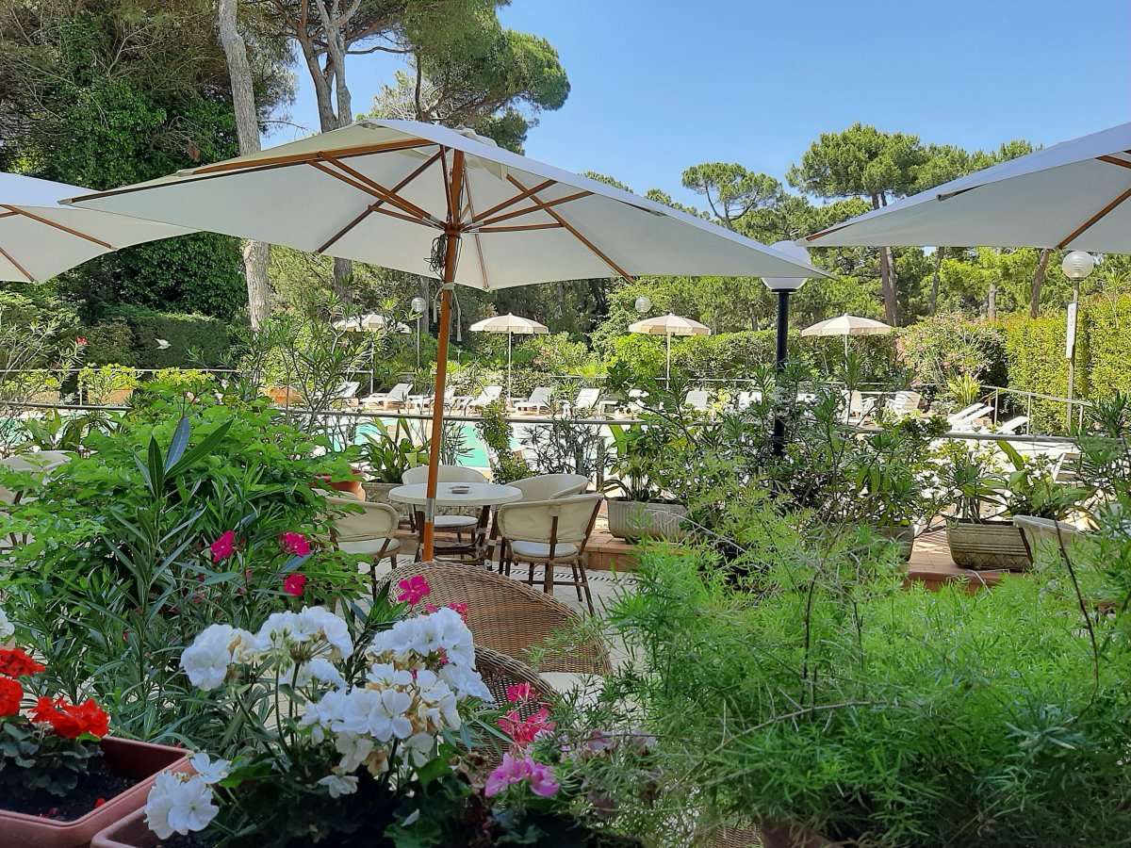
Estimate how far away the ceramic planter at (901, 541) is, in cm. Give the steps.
Edge pixels: (875, 531), (915, 531)
Real size ≈ 20.3 cm
Size in pixels = 915 − 875 = 40 px
Focal length ≈ 900 px
Depth = focal length × real size ÷ size in pixels = 900 × 20.3 ÷ 40 = 456.8 cm
